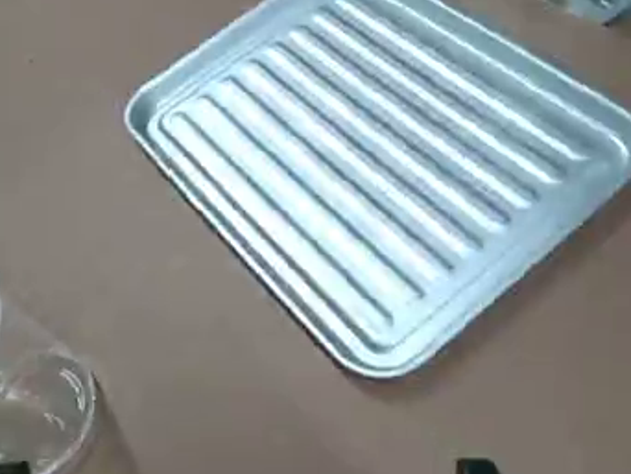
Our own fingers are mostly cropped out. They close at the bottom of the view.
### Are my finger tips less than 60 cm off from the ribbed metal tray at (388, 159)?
Yes

